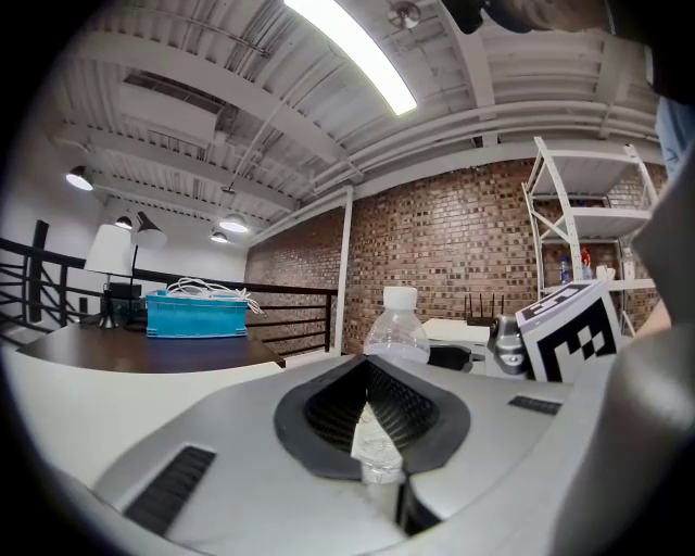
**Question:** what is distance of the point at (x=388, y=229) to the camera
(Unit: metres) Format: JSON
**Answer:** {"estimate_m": 1.92}

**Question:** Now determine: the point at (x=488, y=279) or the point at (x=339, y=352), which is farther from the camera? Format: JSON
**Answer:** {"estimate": "point at (x=339, y=352)"}

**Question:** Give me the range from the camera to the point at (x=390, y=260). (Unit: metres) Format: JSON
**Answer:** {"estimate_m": 1.87}

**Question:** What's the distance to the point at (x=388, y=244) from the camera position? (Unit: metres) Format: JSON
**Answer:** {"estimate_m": 1.91}

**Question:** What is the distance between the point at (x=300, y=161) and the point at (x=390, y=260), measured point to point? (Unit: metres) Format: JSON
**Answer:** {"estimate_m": 2.03}

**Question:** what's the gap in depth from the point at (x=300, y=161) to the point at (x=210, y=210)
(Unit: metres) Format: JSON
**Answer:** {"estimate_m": 0.92}

